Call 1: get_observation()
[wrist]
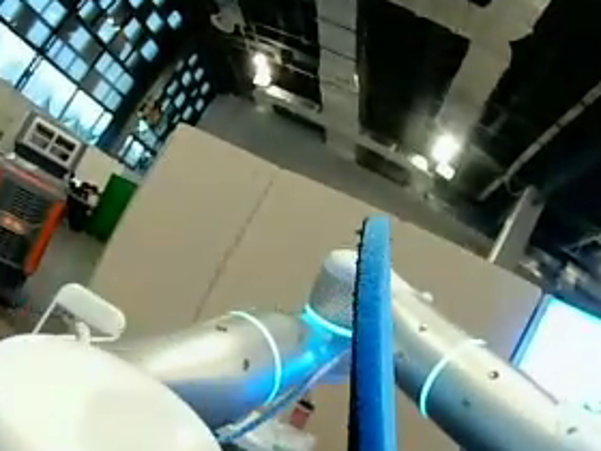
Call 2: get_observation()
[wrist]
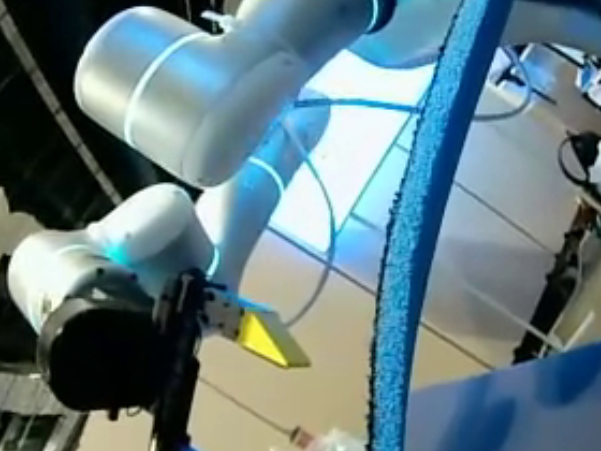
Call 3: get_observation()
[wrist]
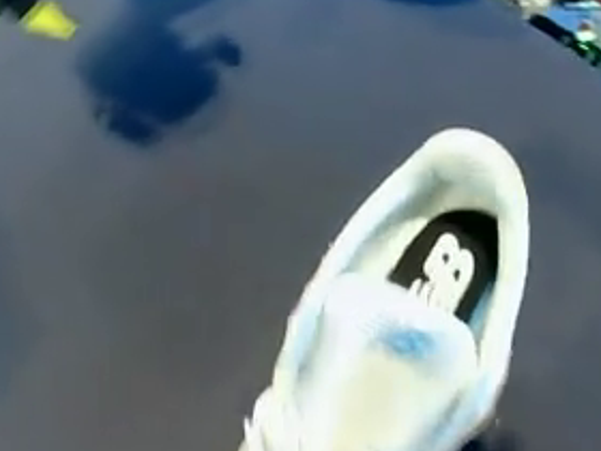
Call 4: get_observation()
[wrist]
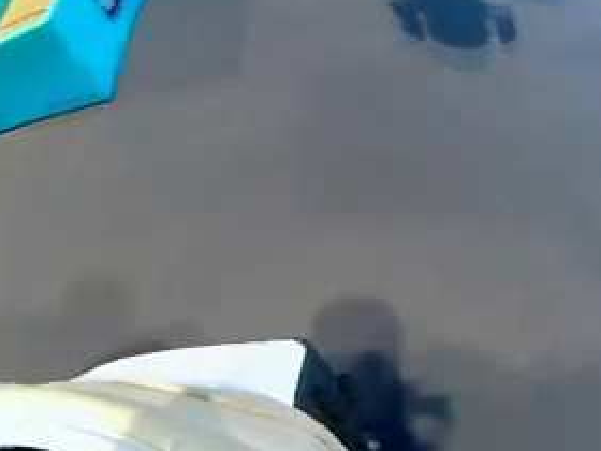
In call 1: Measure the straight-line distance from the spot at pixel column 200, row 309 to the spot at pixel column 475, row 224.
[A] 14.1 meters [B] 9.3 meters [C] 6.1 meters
C

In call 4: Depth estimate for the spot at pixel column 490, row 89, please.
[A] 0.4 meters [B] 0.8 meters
A

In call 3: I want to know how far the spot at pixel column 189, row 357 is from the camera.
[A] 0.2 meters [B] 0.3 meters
B

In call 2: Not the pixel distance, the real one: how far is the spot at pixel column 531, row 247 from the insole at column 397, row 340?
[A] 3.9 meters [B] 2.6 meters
B

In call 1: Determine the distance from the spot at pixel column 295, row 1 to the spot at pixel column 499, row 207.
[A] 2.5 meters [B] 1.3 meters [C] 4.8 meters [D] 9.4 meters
C

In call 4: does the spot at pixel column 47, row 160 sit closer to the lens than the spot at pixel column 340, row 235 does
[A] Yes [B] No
B

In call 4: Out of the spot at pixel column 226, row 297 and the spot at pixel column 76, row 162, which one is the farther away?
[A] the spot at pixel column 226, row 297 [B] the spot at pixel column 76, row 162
B

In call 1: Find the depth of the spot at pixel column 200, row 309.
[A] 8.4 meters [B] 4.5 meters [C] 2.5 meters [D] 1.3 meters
C

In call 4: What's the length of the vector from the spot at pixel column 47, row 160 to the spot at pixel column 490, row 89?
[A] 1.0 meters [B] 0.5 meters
B

